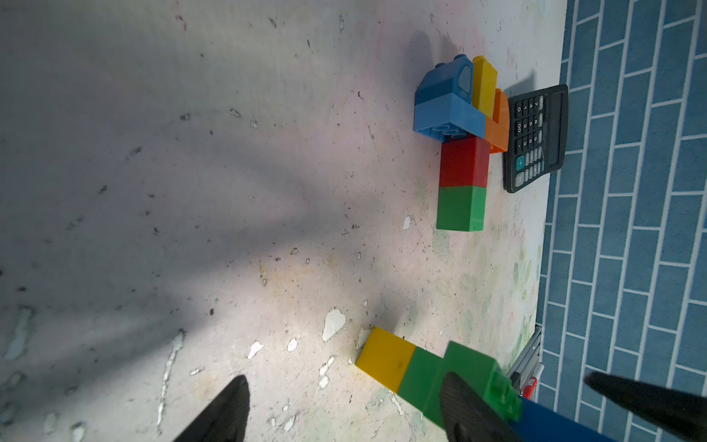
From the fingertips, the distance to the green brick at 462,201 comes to 184 mm.
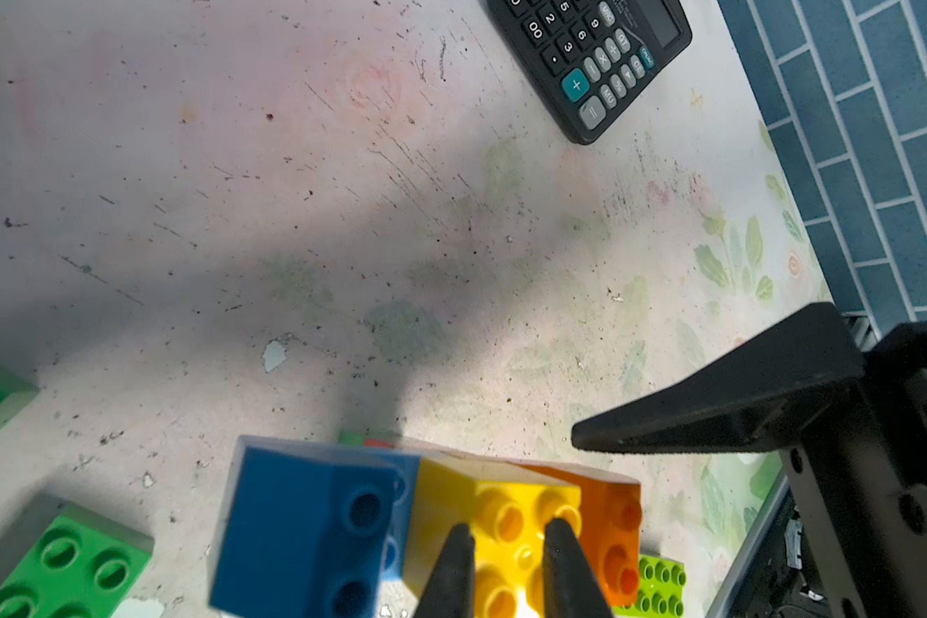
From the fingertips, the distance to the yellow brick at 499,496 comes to 10 mm.
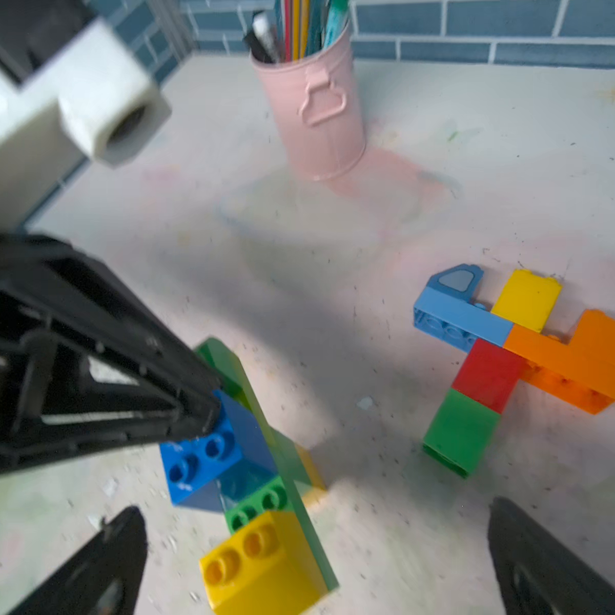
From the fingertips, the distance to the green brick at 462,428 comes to 151 mm.
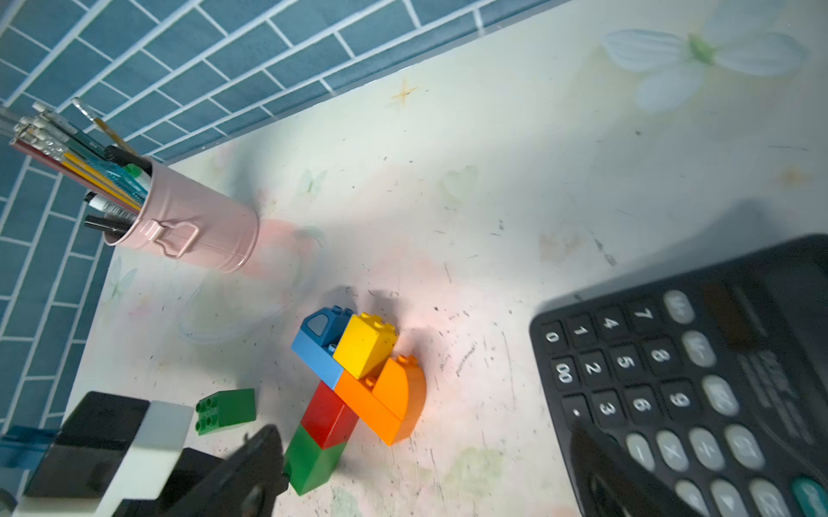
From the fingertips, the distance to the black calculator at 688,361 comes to 163 mm.
